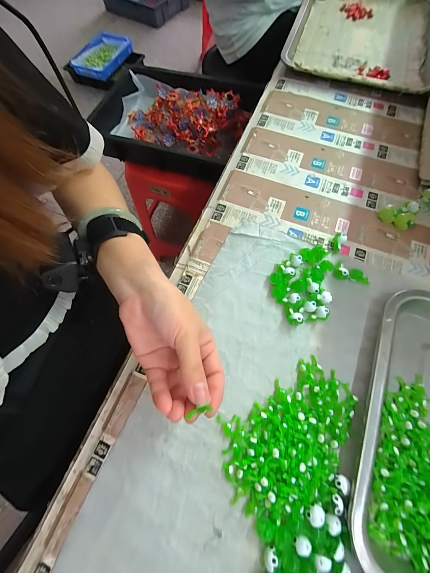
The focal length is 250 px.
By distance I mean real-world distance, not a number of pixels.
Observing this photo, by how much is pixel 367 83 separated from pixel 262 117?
18.1 centimetres

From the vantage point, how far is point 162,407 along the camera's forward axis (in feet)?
0.614

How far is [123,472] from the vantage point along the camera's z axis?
0.807 feet

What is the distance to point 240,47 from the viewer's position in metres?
0.792

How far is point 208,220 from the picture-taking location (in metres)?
0.335

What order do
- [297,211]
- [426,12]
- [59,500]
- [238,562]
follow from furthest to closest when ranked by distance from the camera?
1. [426,12]
2. [297,211]
3. [59,500]
4. [238,562]

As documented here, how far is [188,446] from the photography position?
0.821 ft

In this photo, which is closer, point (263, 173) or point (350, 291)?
point (350, 291)

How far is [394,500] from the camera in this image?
226 mm

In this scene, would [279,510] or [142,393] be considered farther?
[142,393]

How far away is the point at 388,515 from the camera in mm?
225

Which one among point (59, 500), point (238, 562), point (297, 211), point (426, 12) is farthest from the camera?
point (426, 12)

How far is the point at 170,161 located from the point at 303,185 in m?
0.426

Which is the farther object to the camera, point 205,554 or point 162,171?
point 162,171

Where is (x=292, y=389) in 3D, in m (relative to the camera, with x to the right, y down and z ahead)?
(0.080, 0.105, 0.263)

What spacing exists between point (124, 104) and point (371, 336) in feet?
3.014

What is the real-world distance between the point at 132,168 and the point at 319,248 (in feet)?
2.060

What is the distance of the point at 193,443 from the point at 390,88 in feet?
1.882

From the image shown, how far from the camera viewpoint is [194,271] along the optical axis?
31.1 cm

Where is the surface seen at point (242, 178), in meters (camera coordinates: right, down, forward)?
(0.040, -0.160, 0.358)

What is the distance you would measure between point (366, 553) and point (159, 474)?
0.586 ft

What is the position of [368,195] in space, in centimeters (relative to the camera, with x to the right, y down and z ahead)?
(21.4, -12.8, 34.0)

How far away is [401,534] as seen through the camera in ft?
0.718
